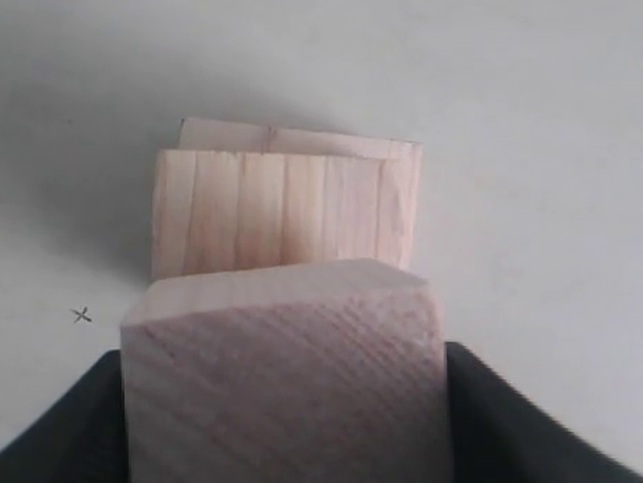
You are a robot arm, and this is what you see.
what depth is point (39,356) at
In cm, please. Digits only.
29.9

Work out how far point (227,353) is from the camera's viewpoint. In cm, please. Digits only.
9.8

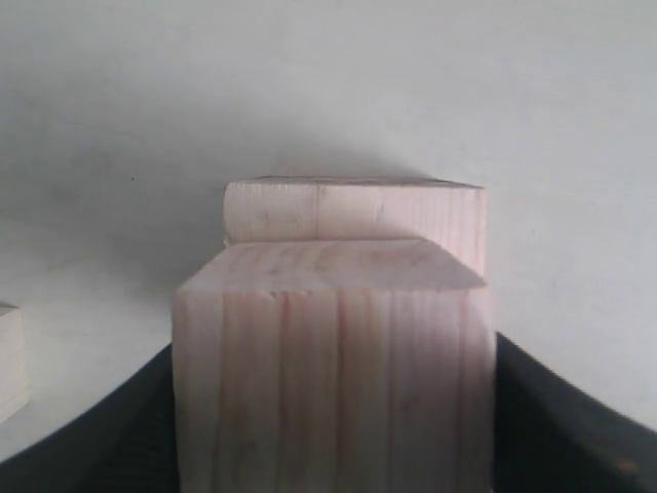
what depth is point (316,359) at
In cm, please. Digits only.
9.3

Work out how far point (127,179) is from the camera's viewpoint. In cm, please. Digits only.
23.1

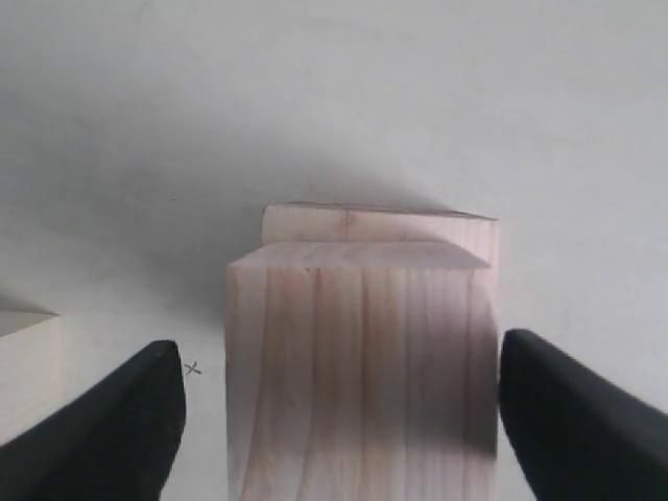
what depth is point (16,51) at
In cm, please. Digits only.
25.3

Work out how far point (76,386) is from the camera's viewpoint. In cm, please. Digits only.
26.5

